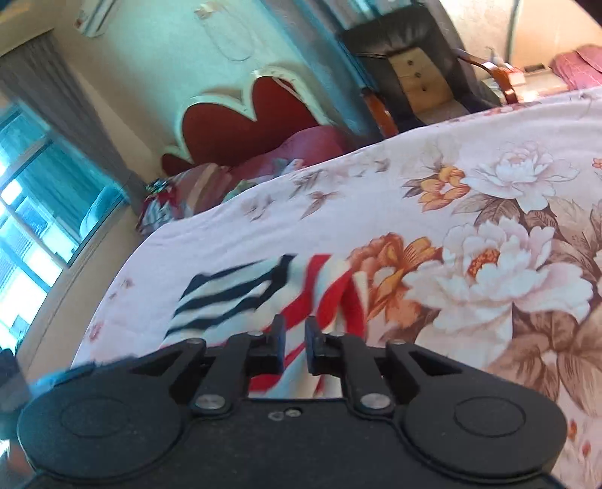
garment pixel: (x=271, y=290)
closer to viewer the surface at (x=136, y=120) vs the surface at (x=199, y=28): surface at (x=199, y=28)
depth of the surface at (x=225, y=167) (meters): 1.67
